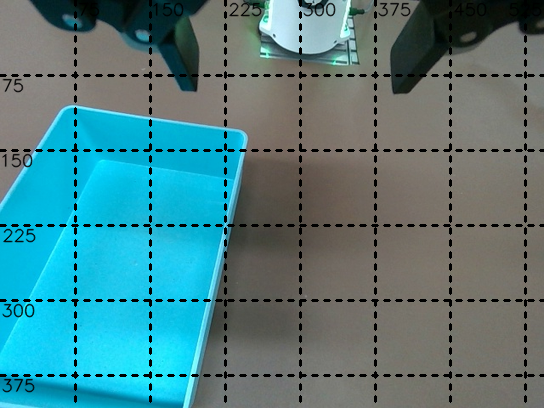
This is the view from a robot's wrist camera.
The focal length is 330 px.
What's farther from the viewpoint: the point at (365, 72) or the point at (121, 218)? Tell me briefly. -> The point at (365, 72), I'd say.
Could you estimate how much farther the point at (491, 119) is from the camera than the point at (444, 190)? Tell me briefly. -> Something like 8.7cm.
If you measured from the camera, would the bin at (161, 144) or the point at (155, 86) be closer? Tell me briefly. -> The bin at (161, 144) is nearer the lens.
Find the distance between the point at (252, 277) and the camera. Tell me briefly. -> I'd estimate 42.3cm.
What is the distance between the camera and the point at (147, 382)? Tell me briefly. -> Roughly 35.7cm from the viewpoint.
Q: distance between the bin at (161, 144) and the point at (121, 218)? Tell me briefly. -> Somewhere around 11.6cm.
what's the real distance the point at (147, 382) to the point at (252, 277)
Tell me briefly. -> Roughly 16.4cm in a straight line.
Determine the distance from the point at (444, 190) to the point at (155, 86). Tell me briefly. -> approx 51.9cm
